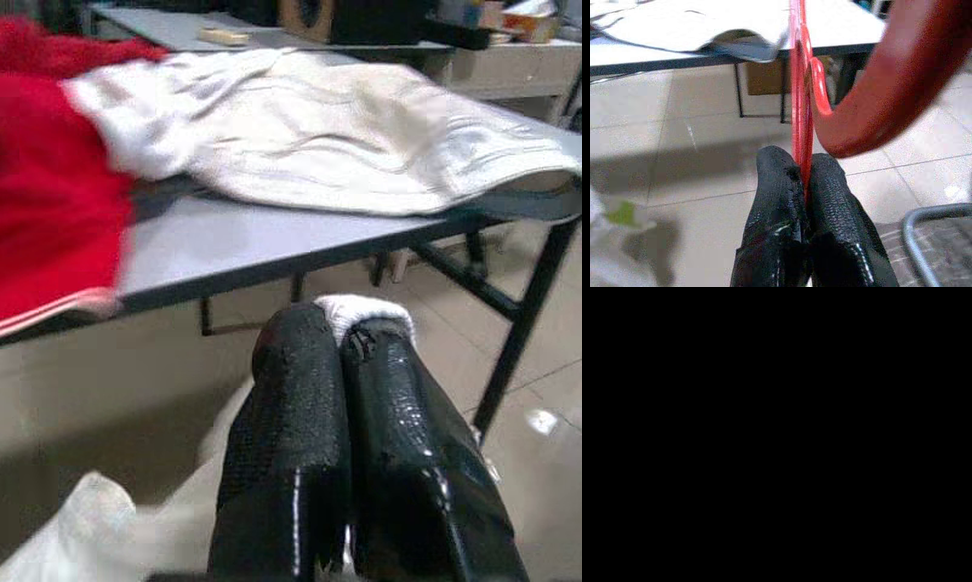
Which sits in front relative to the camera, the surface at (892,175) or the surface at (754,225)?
The surface at (754,225)
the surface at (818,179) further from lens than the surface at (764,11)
Nope
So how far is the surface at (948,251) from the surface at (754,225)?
About 0.559 metres
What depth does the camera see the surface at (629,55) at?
About 0.382 metres
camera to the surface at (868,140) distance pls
About 0.054 metres
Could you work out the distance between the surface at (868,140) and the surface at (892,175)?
About 1.180 metres
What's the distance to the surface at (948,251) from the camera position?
About 0.462 metres
